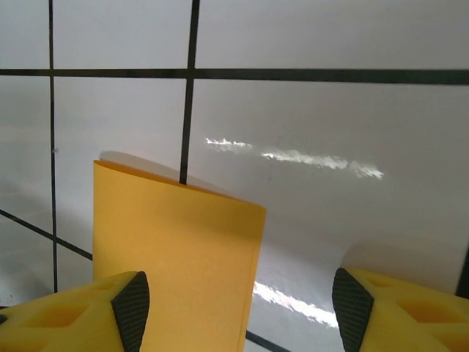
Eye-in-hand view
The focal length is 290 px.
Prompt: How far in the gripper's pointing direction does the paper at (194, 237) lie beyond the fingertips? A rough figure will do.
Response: 31 millimeters

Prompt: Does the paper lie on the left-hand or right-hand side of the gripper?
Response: left

